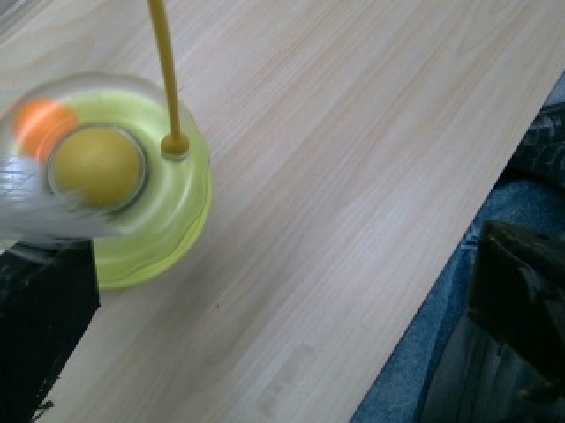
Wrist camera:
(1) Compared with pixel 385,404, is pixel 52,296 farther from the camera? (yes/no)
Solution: No.
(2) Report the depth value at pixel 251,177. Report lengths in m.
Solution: 0.212 m.
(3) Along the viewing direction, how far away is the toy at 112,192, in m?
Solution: 0.129 m.
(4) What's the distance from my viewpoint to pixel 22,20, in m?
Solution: 0.204 m.
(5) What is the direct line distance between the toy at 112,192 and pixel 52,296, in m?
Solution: 0.066 m.
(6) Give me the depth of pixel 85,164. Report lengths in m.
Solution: 0.123 m.
